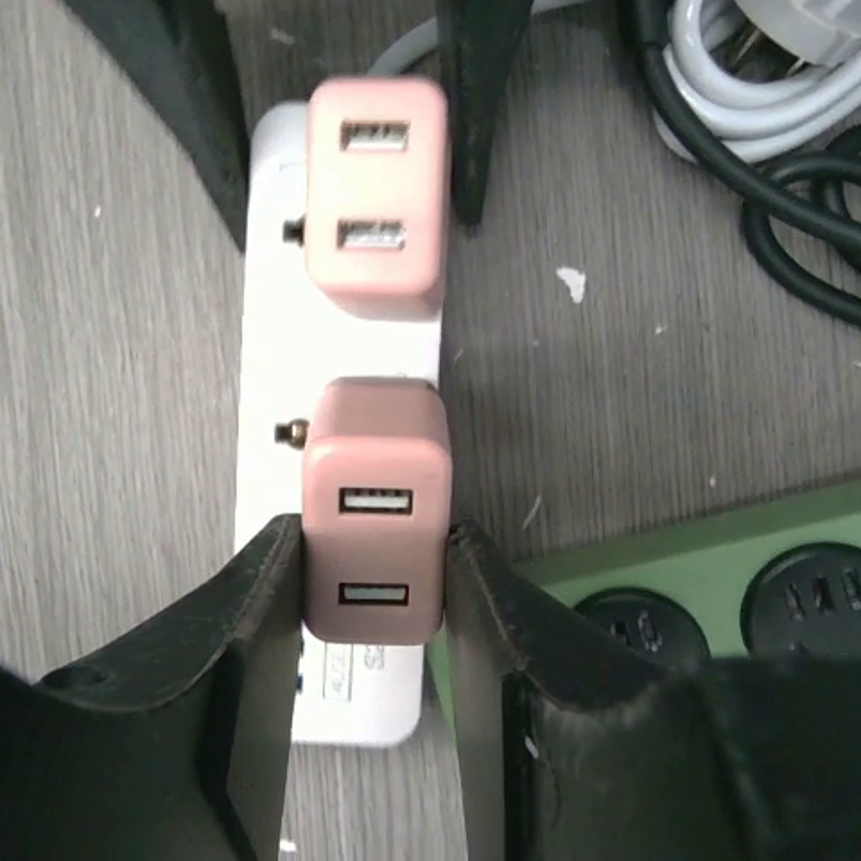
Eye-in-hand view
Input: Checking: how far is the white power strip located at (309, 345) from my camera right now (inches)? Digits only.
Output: 7.4
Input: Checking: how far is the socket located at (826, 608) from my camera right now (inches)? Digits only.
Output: 6.8
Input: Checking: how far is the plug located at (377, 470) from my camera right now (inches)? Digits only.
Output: 5.2
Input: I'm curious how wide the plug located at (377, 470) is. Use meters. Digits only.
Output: 0.025
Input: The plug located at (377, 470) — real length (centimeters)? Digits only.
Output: 4.8
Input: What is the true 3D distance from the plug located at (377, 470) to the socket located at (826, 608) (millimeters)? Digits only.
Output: 113
